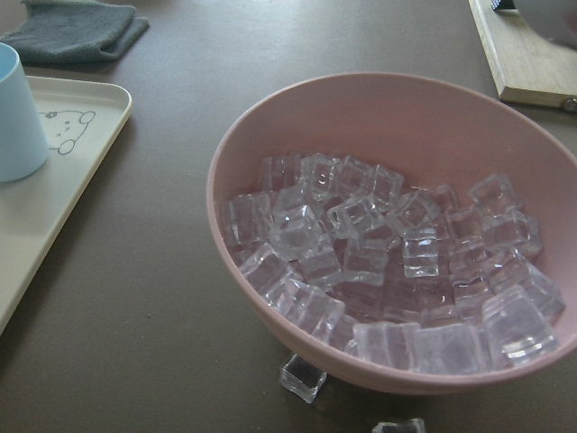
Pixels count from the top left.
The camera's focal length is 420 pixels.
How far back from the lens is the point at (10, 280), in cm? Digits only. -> 27.7
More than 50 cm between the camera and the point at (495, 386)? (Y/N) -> N
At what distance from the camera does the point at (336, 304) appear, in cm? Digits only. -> 19.1
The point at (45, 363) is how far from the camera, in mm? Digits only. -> 246
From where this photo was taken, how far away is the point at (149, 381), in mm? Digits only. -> 242
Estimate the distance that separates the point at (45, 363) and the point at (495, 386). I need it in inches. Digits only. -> 10.4
